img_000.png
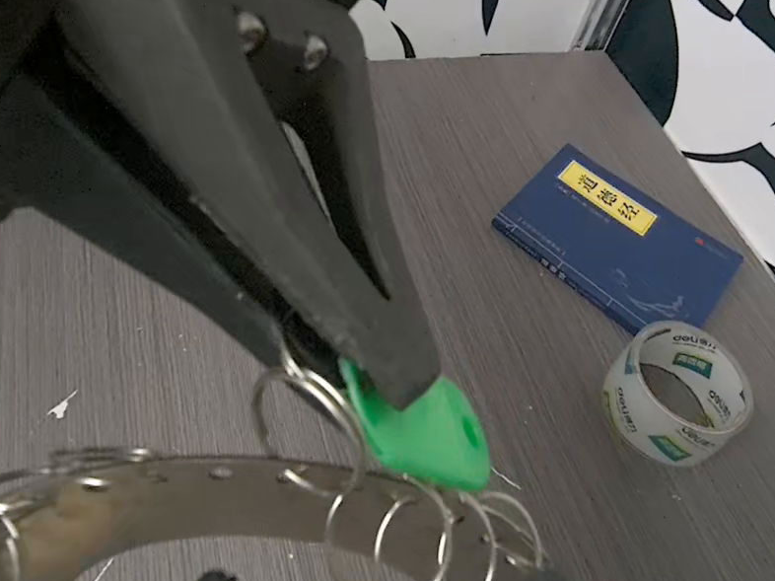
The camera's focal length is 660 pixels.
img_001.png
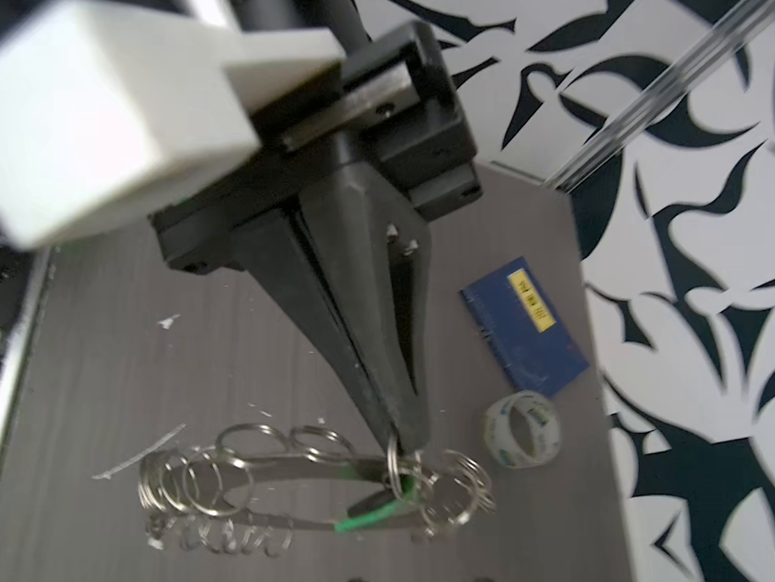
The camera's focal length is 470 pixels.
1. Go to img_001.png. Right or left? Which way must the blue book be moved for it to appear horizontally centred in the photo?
left
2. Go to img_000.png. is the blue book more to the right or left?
right
